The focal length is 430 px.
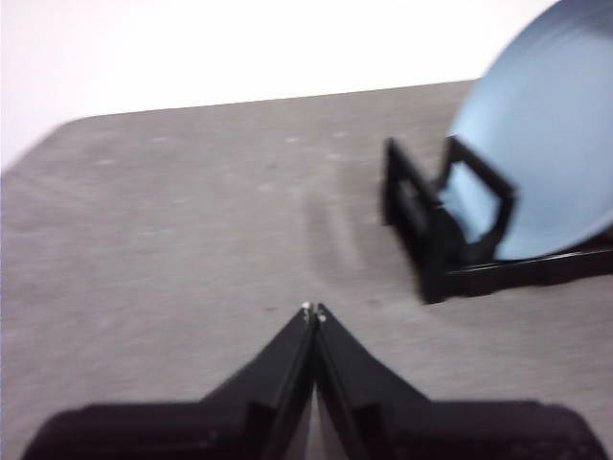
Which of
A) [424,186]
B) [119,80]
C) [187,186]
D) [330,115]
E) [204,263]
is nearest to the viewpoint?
[424,186]

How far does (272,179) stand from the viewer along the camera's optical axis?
47.6cm

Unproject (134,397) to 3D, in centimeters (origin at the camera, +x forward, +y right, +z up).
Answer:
(25.2, -10.3, -9.6)

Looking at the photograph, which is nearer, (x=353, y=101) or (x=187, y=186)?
(x=187, y=186)

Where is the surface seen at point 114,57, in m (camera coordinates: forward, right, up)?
(0.678, -0.309, 0.270)

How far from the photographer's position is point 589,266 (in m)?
0.31

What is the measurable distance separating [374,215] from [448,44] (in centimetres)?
47.2

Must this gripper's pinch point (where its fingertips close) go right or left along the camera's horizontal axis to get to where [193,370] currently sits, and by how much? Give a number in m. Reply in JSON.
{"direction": "left", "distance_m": 0.074}

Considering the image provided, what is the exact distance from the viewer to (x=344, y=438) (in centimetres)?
8.0

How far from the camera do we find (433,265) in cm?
28.8

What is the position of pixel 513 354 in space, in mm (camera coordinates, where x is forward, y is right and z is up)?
(262, 120, -74)

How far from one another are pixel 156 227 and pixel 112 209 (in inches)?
2.76

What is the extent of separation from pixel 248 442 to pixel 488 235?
0.924 feet

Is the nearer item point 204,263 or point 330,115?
point 204,263

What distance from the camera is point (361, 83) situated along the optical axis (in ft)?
2.45

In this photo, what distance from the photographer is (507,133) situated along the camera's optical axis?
36.5cm

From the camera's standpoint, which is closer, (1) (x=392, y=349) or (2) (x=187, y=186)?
(1) (x=392, y=349)

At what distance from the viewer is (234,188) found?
46.5cm

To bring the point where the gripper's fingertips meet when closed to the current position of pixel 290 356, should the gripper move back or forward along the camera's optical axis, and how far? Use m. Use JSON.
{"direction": "back", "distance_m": 0.028}

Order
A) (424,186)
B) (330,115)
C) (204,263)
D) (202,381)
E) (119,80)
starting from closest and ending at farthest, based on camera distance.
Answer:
1. (202,381)
2. (424,186)
3. (204,263)
4. (330,115)
5. (119,80)

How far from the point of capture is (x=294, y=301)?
1.019 ft

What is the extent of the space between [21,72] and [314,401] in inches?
30.09

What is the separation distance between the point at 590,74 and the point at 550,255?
5.30 inches

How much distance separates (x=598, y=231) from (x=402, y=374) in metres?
0.15

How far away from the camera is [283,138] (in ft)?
1.90

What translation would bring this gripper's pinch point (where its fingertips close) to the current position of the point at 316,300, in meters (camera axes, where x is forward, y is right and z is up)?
(0.187, 0.001, -0.020)

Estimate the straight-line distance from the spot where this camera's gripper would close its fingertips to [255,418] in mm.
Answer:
65
